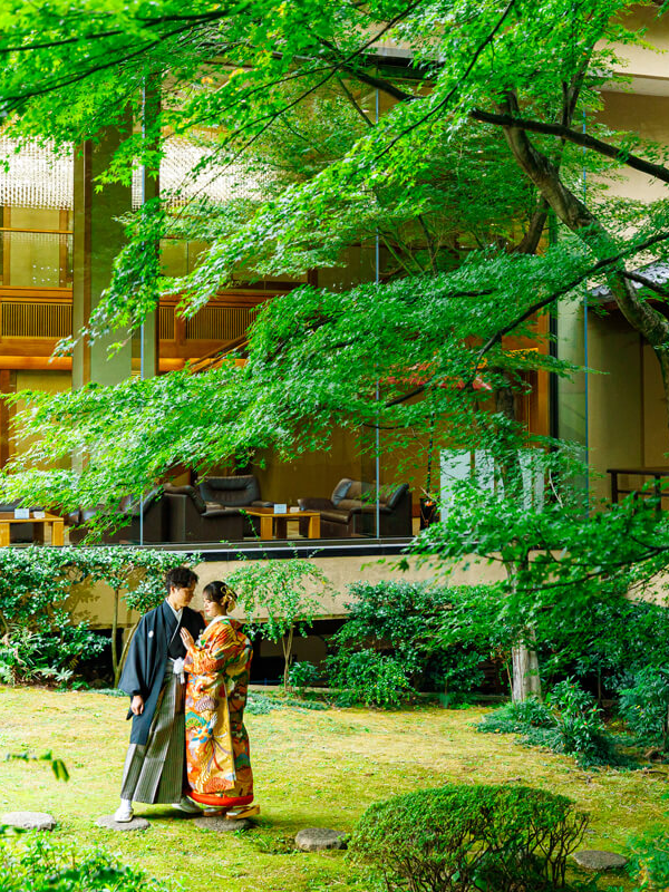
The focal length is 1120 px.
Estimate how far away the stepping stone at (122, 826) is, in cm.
657.0
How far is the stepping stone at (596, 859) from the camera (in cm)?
620.3
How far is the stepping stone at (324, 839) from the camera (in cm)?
647.3
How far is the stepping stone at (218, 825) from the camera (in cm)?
669.5
